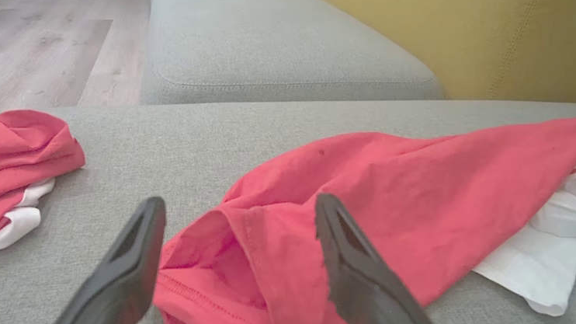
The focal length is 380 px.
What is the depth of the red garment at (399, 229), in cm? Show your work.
Real span ≈ 14.4 cm
Edges: (341, 135), (440, 294)
Apparent span = √((440 - 341)² + (294 - 135)²) = 187 px
Depth = focal length · real span / apparent span = 380 · 14.4 / 187 = 29.3 cm
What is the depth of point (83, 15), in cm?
231.0
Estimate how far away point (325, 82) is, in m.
0.659
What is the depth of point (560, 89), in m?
0.673
